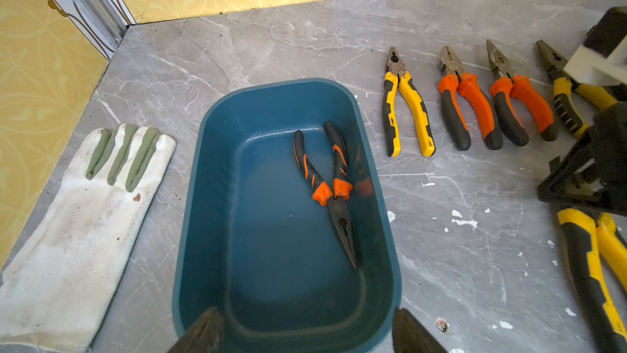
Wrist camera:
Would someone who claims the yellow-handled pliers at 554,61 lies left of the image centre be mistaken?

yes

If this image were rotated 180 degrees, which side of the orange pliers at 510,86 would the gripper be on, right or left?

right

